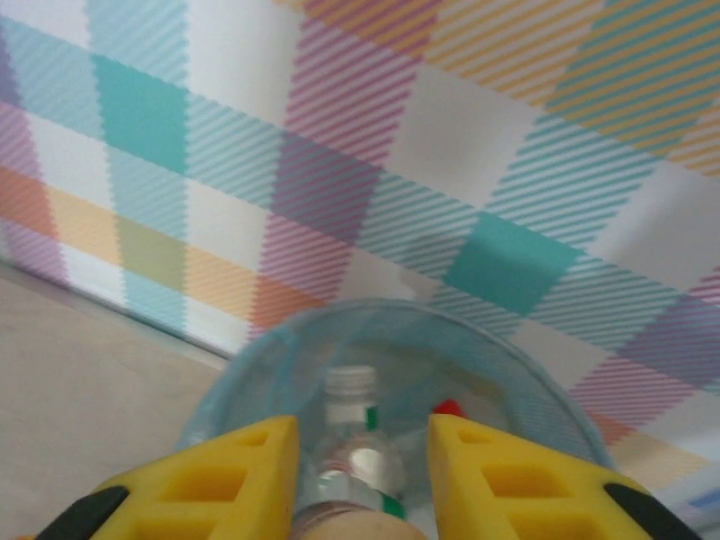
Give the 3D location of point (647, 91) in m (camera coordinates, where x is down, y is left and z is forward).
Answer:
(-0.112, -0.182, 0.272)

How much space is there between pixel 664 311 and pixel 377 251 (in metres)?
0.249

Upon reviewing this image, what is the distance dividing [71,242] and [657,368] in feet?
2.158

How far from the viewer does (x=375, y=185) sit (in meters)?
0.370

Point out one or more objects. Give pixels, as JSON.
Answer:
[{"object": "red cap", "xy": [447, 407]}, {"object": "clear plastic bottle", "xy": [358, 456]}]

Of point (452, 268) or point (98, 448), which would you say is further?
point (98, 448)

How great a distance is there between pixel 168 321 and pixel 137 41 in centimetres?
35.4

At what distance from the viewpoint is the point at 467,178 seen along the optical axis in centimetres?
34.3

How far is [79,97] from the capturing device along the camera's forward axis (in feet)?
1.308

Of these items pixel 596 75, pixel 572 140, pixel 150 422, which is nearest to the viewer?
pixel 596 75

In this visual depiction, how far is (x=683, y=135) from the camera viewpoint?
0.282 metres

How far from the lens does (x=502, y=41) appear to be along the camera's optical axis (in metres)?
0.277

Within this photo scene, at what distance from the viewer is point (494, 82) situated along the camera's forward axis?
0.965ft

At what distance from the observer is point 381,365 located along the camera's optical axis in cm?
35.1

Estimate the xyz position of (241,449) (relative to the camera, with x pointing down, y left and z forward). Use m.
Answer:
(0.030, 0.019, 0.074)

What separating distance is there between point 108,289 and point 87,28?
0.335m

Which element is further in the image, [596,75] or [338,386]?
[338,386]

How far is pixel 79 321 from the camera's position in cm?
56.4
